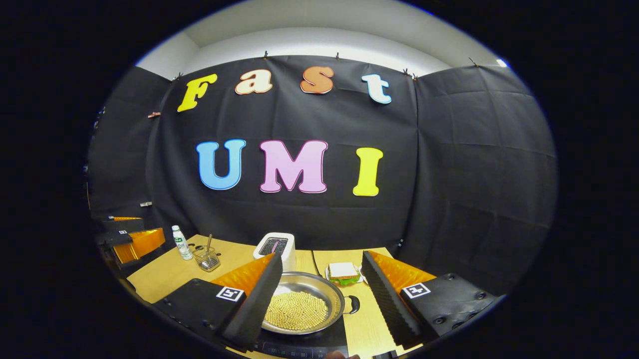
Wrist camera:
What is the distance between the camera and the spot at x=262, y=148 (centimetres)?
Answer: 82.6 cm.
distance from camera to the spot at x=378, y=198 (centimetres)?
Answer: 90.9 cm.
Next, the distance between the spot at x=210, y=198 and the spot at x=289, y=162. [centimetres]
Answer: 54.3 cm.
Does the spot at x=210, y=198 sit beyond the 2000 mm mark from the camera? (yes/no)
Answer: No.
